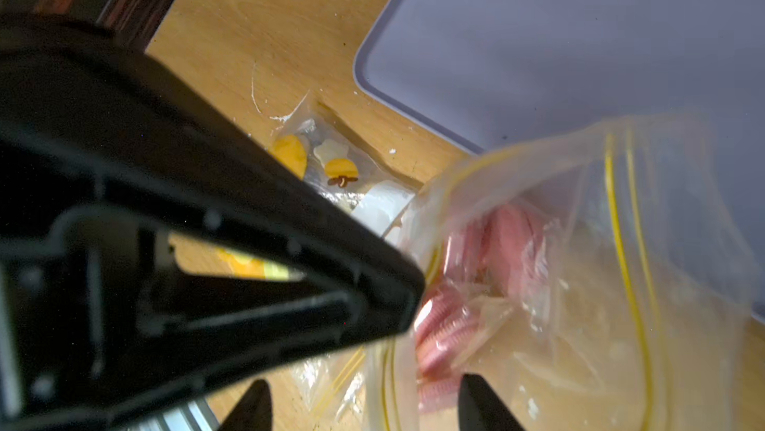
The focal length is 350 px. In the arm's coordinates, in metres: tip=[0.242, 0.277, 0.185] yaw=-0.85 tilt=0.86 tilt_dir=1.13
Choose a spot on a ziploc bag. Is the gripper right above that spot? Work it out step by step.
Ziploc bag: pixel (616, 394)
Spot straight below the gripper: (462, 348)
Gap right in the image ≈ 0.088 m
Gap up in the image ≈ -0.020 m
Image right, in the arm's axes = (cos(yaw), sin(yaw)) = (cos(-0.85), sin(-0.85)) = (0.660, -0.751)
Image up, in the arm's axes = (-sin(yaw), cos(yaw)) = (0.751, 0.660)
Move = gap right × image right + gap up × image up = 0.088 × (0.660, -0.751) + (-0.020) × (0.751, 0.660) = (0.043, -0.079) m
New position = tip + move = (0.242, 0.277) + (0.043, -0.079) = (0.285, 0.198) m
Distance to move = √(0.043² + (-0.079)²) = 0.090 m
Lined up (within 0.02 m)? 0.090 ≥ 0.02, so no
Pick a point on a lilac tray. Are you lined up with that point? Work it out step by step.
Lilac tray: pixel (578, 6)
Spot straight below the gripper: (462, 348)
Gap right in the image ≈ 0.107 m
Gap up in the image ≈ 0.234 m
Image right, in the arm's axes = (cos(yaw), sin(yaw)) = (cos(-0.85), sin(-0.85)) = (0.660, -0.751)
Image up, in the arm's axes = (-sin(yaw), cos(yaw)) = (0.751, 0.660)
Move = gap right × image right + gap up × image up = 0.107 × (0.660, -0.751) + 0.234 × (0.751, 0.660) = (0.246, 0.074) m
New position = tip + move = (0.242, 0.277) + (0.246, 0.074) = (0.488, 0.351) m
Distance to move = √(0.246² + 0.074²) = 0.257 m
Lined up (within 0.02 m)? 0.257 ≥ 0.02, so no
